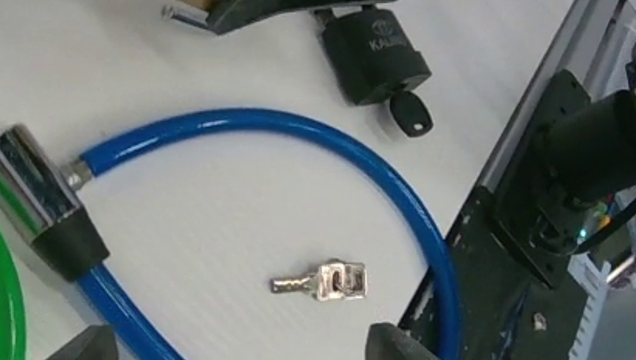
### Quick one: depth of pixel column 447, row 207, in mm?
Approximately 419mm

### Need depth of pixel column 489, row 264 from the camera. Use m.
Approximately 0.420m

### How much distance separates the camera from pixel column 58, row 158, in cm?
Approximately 27.0cm

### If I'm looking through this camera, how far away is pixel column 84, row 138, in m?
Approximately 0.281m

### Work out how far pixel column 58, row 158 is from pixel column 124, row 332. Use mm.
Approximately 79mm

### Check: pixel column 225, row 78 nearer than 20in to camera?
Yep

